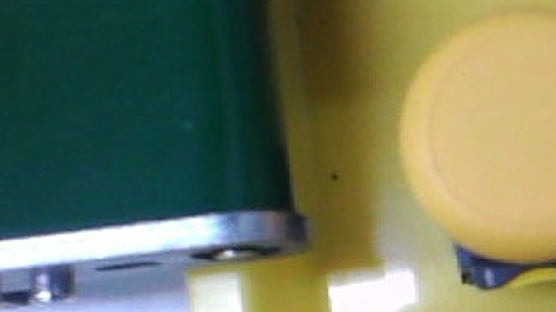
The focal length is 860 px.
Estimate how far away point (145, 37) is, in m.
0.14
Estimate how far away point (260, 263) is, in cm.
18.2
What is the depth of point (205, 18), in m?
0.14
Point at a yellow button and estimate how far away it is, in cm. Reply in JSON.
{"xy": [528, 122], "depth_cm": 12.6}
